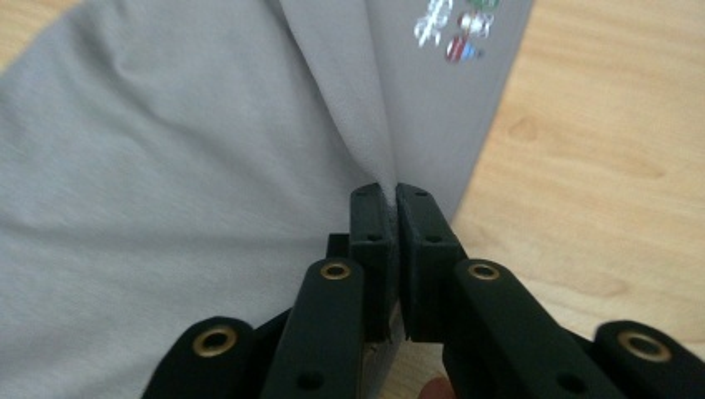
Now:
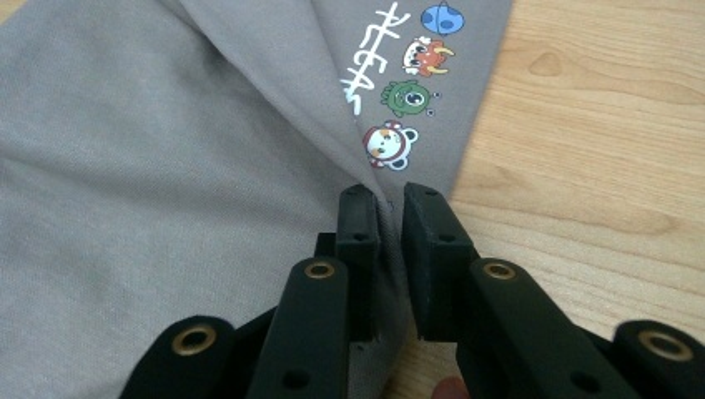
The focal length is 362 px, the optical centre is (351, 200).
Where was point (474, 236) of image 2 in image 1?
hidden
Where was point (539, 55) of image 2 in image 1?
[518, 120]
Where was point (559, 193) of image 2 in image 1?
[529, 254]
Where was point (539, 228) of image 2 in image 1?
hidden
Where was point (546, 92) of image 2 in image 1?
[522, 156]
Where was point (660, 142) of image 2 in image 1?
[618, 210]
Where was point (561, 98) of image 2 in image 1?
[535, 163]
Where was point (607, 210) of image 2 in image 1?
[570, 271]
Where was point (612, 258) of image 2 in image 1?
[572, 317]
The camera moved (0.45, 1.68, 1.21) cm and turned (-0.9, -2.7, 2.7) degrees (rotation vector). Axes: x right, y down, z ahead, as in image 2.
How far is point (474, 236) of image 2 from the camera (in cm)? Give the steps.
Match in image 1: hidden, so can't triangulate
Depth ~ 11.2 cm
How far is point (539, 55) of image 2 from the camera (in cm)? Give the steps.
Match in image 1: (518, 120)
Lens distortion: small
Corrected for the turn = (518, 120) rotated by (0.9, 2.7, -2.7) degrees = (536, 104)
Disparity in y = 104 - 55 = 49 px
Pixels from centre = 104 - 200 = -96 px
Depth = (focal length * move down - pixels from centre * move ahead) / disparity = (362 * 1.68 - (-96) * 1.21) / 49 = (608.16 - (-116.16)) / 49 = 724.32 / 49 = 14.8 cm
